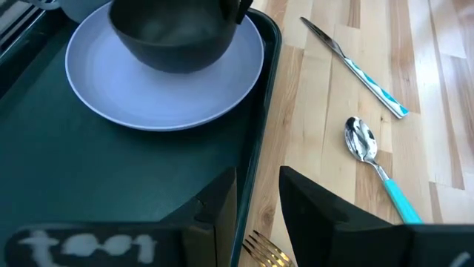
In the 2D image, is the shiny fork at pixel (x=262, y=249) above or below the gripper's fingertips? Below
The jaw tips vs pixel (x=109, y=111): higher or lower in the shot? Lower
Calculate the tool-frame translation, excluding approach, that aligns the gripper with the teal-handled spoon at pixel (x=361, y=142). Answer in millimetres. Right by 139 millimeters; down by 51 millimeters
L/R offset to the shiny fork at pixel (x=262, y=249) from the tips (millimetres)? Right by 14 millimeters
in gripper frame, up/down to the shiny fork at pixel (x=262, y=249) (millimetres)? Down by 139 millimeters
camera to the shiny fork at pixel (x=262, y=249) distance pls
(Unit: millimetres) 247 millimeters
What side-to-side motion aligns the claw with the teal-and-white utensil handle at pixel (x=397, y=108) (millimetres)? Right by 205 millimeters
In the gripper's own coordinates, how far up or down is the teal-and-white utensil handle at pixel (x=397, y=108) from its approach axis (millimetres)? Down by 20 millimeters
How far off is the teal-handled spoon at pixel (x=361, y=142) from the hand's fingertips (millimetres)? 230 millimeters
